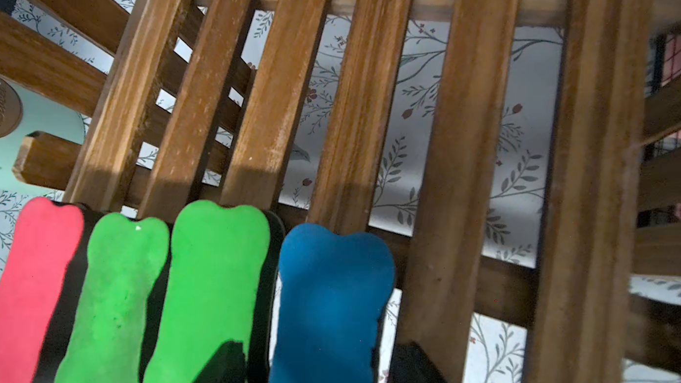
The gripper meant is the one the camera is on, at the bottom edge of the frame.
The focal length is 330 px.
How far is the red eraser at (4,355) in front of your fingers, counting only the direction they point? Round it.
Looks like 2 centimetres.
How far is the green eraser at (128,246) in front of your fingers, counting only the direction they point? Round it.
Looks like 4 centimetres.
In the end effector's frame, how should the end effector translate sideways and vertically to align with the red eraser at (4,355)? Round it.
Aligning the claw with the red eraser at (4,355) in the gripper's frame takes 13 centimetres left and 3 centimetres down.
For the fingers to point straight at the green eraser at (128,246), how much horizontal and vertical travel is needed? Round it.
Needs 8 centimetres left and 1 centimetre up to point at the green eraser at (128,246).
